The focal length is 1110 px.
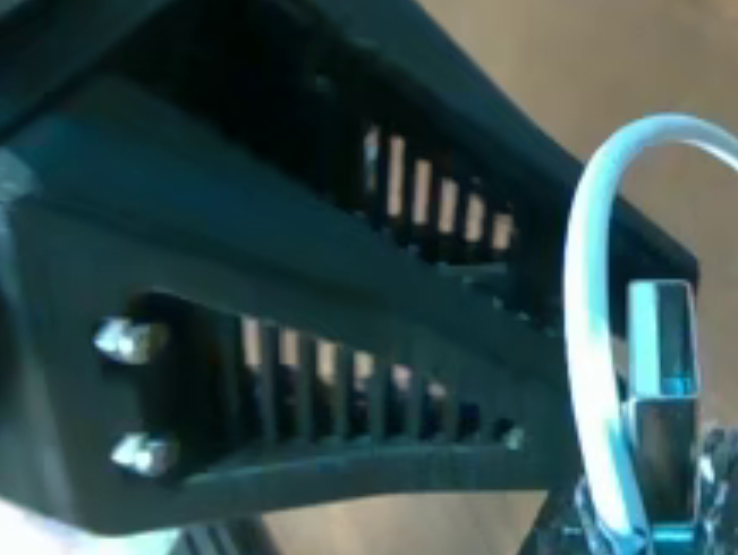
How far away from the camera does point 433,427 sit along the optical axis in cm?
15.0

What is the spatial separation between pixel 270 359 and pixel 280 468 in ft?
0.05

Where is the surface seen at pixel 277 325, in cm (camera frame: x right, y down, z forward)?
(-1.0, 0.5, 13.5)

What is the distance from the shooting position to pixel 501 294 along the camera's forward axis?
167 millimetres

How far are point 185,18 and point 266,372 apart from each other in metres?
0.05

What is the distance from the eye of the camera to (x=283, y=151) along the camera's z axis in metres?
0.17

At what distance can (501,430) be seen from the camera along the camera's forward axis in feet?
0.47

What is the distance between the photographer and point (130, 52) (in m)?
0.14

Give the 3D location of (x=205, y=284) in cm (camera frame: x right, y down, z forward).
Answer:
(-1.7, 0.0, 13.1)

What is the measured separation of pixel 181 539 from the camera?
734mm

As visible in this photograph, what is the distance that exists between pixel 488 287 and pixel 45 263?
6.4cm

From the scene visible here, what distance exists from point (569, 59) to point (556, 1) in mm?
43

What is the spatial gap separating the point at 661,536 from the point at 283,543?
24.09 inches

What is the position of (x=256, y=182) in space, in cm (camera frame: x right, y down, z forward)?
(-1.2, -1.1, 13.4)

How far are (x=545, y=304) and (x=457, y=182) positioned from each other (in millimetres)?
22

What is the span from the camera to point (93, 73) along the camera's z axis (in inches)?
5.53

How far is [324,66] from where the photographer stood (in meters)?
0.16

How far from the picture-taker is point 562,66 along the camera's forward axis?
563mm
